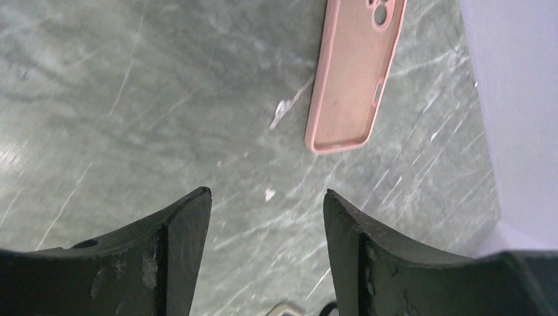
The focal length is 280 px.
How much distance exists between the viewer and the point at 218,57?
0.184 m

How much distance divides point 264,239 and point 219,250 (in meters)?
0.048

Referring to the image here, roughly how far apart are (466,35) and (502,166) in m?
0.351

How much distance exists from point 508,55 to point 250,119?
30.9cm

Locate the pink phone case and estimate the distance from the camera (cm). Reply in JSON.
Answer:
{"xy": [356, 73], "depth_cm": 24.3}

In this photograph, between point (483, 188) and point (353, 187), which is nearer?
point (353, 187)

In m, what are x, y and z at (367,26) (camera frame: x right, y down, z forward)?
(0.073, -0.108, 0.230)

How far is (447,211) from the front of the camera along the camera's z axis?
1.735 feet

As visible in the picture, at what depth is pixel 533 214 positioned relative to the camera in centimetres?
62.1

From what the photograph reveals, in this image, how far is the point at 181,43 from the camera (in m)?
0.169

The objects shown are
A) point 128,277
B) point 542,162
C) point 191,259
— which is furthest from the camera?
point 542,162

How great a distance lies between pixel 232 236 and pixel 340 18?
8.03 inches

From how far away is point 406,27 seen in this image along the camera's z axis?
263 mm

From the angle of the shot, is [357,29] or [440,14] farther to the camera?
[440,14]

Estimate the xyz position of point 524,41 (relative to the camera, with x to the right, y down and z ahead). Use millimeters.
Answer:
(254, -121, 289)

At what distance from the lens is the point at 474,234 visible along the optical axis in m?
0.706

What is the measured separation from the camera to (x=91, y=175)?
0.174 meters

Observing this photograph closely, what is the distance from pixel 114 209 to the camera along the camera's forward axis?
0.191 metres
